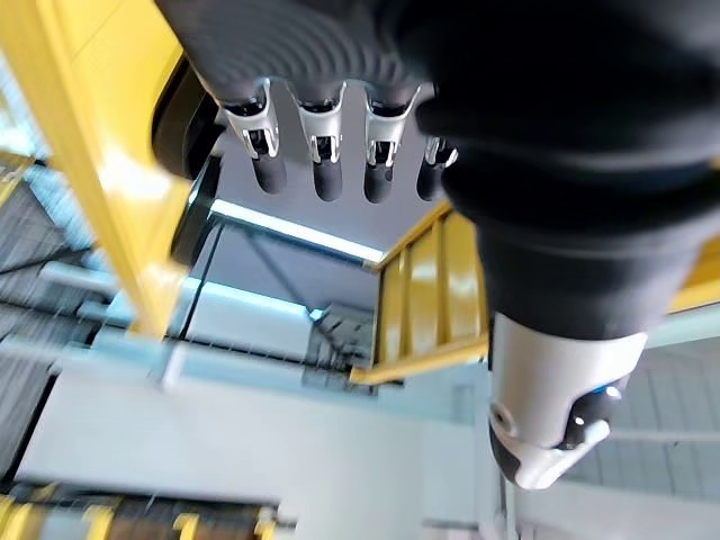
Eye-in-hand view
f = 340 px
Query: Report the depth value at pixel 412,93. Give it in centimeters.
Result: Somewhere near 9.2cm.
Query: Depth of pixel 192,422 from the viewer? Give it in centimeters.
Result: The camera is 202.1cm from pixel 192,422.
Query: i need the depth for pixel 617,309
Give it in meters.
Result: Close to 0.061m.
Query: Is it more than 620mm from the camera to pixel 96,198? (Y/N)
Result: N
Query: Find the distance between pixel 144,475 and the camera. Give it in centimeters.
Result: Somewhere near 184.1cm.
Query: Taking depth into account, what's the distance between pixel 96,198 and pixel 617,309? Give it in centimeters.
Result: Close to 45.2cm.
